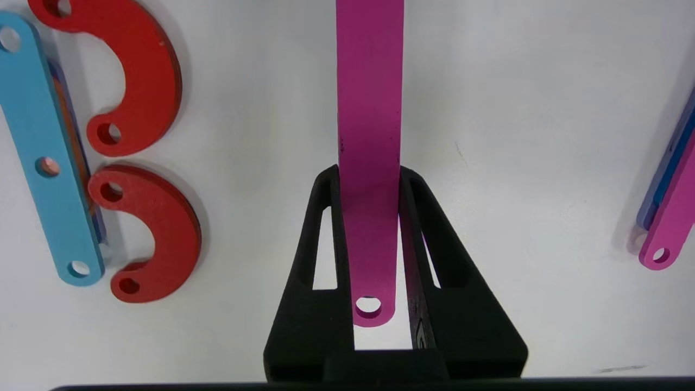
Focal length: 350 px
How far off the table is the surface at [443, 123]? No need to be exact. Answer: ~0 cm
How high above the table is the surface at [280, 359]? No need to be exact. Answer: ~11 cm
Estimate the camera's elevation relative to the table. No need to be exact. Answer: ~17 cm
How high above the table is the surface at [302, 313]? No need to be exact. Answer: ~10 cm
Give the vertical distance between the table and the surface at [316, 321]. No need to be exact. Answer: ~11 cm
